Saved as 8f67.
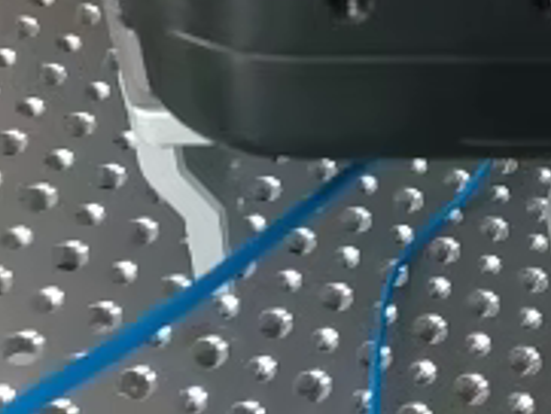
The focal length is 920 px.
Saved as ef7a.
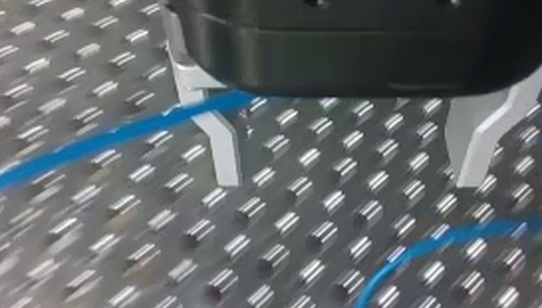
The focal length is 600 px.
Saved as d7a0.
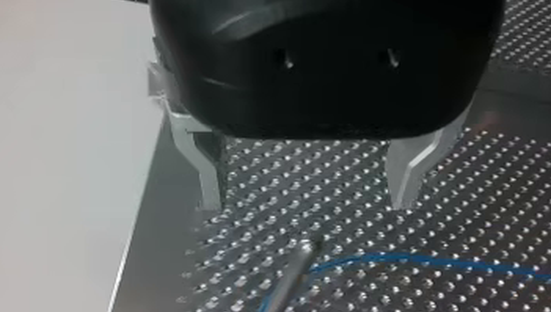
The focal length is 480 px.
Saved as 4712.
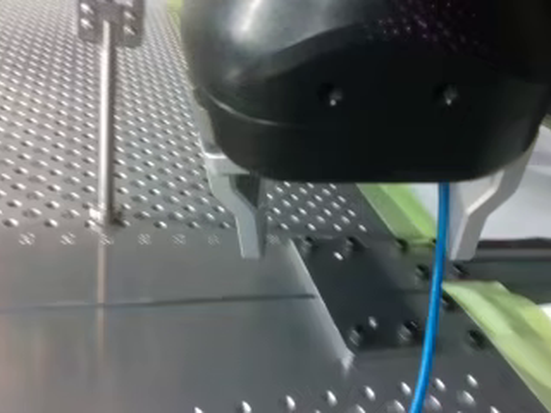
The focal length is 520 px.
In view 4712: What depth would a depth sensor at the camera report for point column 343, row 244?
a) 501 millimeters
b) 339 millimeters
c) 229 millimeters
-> b
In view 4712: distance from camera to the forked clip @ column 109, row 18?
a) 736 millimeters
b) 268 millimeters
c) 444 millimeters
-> b
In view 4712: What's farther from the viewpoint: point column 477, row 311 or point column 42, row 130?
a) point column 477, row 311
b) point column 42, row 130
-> b
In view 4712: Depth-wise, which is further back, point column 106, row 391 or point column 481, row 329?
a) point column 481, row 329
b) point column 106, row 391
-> a
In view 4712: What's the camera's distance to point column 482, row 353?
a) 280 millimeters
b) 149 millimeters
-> a
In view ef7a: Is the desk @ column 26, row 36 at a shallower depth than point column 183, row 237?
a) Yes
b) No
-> b
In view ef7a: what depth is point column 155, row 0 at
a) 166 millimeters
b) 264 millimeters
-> b
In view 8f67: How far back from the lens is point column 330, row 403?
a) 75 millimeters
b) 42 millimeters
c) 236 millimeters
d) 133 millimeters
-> c
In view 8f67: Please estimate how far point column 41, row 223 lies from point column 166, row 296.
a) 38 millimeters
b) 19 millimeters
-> a
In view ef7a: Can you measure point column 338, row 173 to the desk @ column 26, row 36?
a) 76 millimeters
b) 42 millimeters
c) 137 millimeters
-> c
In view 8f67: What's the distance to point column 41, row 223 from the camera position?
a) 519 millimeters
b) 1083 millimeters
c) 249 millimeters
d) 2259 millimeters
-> c
